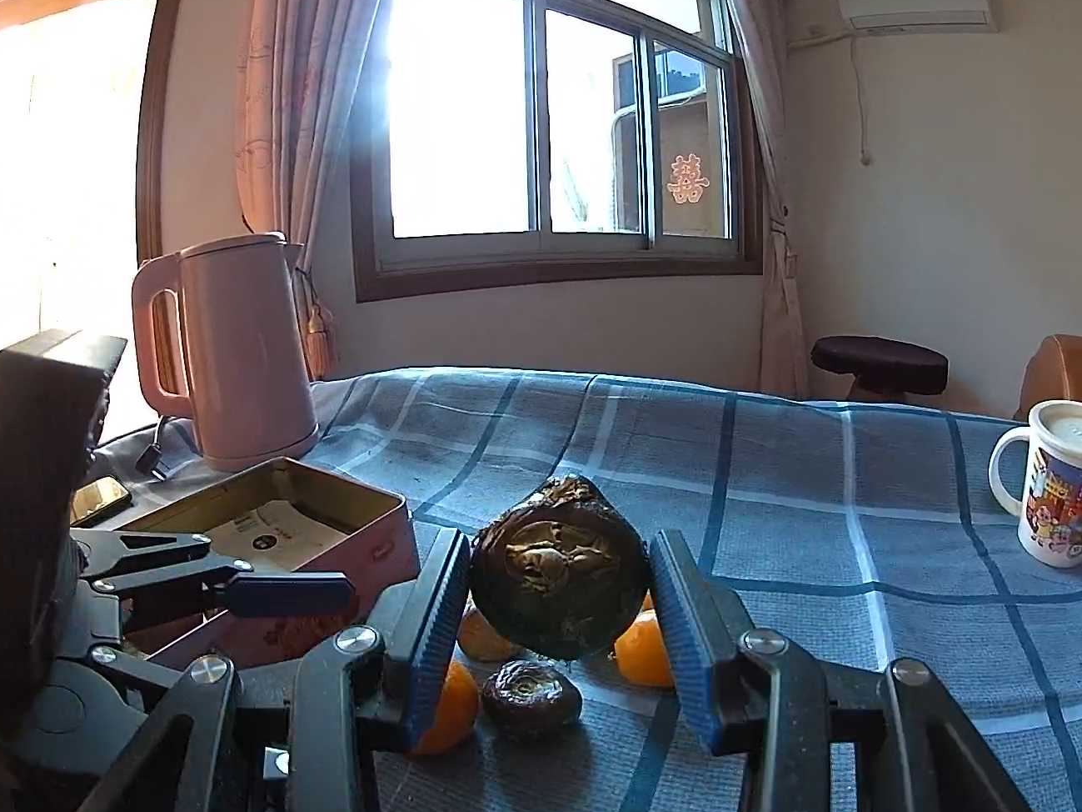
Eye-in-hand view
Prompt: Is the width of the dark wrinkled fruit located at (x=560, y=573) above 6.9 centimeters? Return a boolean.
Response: false

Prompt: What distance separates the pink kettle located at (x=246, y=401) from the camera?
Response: I'd estimate 43.8 centimeters.

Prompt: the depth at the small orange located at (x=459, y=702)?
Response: 17.1 centimeters.

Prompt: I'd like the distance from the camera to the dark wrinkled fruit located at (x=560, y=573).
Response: Looks like 10.6 centimeters.

